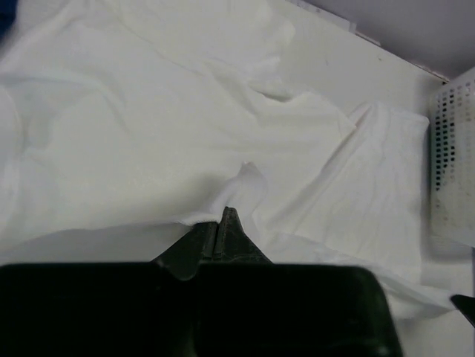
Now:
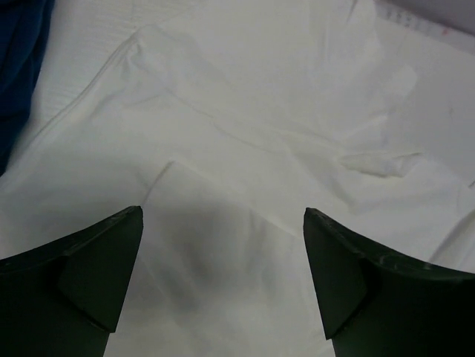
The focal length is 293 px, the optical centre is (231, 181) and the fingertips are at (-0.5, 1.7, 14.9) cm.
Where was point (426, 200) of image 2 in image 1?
[315, 120]
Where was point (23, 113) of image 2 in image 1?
[10, 14]
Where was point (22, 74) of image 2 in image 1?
out of view
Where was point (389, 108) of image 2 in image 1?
[279, 52]
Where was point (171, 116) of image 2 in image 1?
[121, 38]
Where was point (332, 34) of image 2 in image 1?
out of view
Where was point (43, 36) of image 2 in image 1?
out of view
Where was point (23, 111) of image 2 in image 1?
[10, 15]
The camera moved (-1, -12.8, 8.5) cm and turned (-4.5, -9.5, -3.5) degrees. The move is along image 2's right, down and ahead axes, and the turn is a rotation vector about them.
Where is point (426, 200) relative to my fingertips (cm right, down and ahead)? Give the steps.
Same point in image 1: (315, 120)
Lens distortion: small
With the camera's turn undone = (315, 120) rotated by (4.5, 9.5, 3.5) degrees = (378, 98)
Disparity in y = 98 − 200 = -102 px
Pixels from centre = 98 − 181 = -83 px
Depth = (focal length × move down − pixels from centre × move ahead) / disparity = (293 × (-12.8) − (-83) × 8.5) / (-102) = (-3750.4 − (-705.5)) / (-102) = -3044.9 / (-102) = 29.9 cm
Right of the camera ≈ 20.2 cm
Down from the camera ≈ 2.0 cm
Offset = (right, down, depth) − fingertips = (20.2, 2.0, 29.9) − (-0.5, 1.7, 14.9) = (20.7, 0.3, 15.0) cm
Between the fingers? no
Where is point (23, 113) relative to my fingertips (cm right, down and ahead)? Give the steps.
Same point in image 1: (10, 14)
Lens distortion: small
With the camera's turn undone = (10, 14) rotated by (4.5, 9.5, 3.5) degrees = (80, -10)
Disparity in y = -10 − 113 = -123 px
Pixels from centre = -10 − 181 = -191 px
Depth = (focal length × move down − pixels from centre × move ahead) / disparity = (293 × (-12.8) − (-191) × 8.5) / (-123) = (-3750.4 − (-1623.5)) / (-123) = -2126.9 / (-123) = 17.3 cm
Right of the camera ≈ -12.5 cm
Down from the camera ≈ -4.1 cm
Offset = (right, down, depth) − fingertips = (-12.5, -4.1, 17.3) − (-0.5, 1.7, 14.9) = (-12.0, -5.8, 2.4) cm
Between the fingers? no
